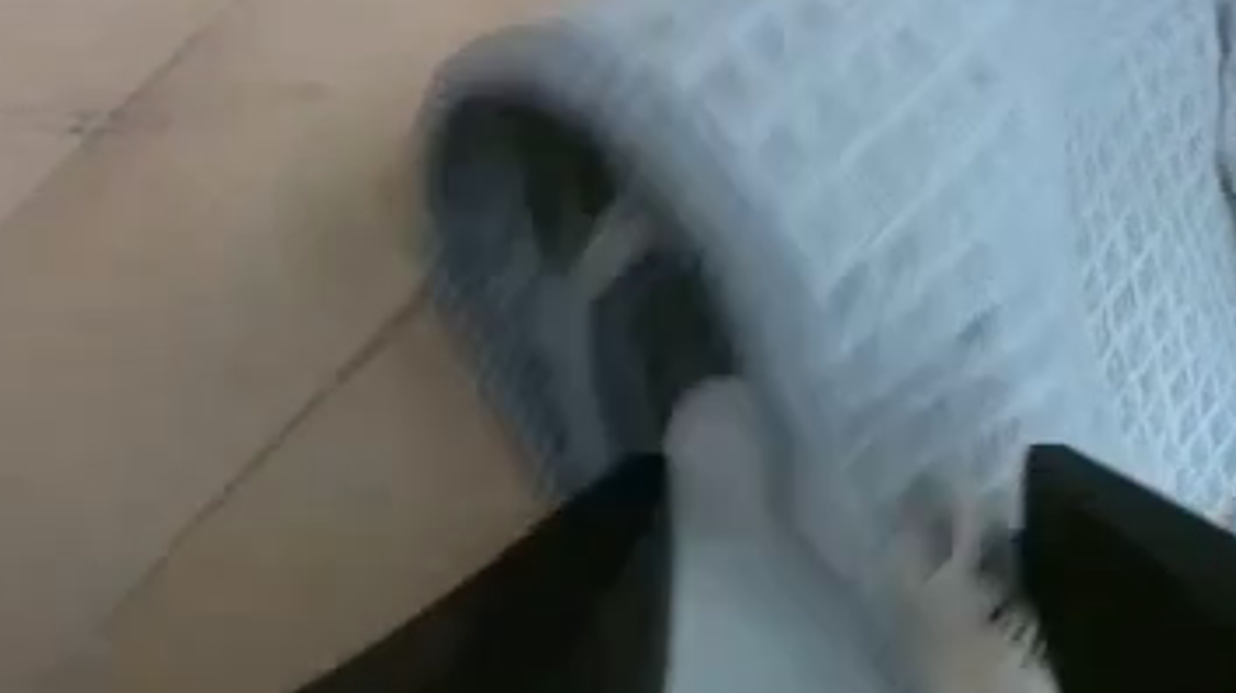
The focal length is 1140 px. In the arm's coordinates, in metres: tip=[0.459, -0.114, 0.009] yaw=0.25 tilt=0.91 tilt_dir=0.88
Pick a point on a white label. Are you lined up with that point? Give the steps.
White label: pixel (782, 579)
Going straight down, the gripper lands at: (798, 497)
Error right in the image ≈ 0.004 m
Error up in the image ≈ -0.008 m
Image right, in the arm's axes = (cos(yaw), sin(yaw)) = (cos(0.25), sin(0.25)) = (0.969, 0.247)
Image up, in the arm's axes = (-sin(yaw), cos(yaw)) = (-0.247, 0.969)
Move = error right × image right + error up × image up = 0.004 × (0.969, 0.247) + (-0.008) × (-0.247, 0.969) = (0.006, -0.007) m
New position = tip + move = (0.459, -0.114) + (0.006, -0.007) = (0.465, -0.121) m
Length of the move = √(0.006² + (-0.007)²) = 0.009 m
Lined up (within 0.02 m)? 0.009 < 0.02, so yes
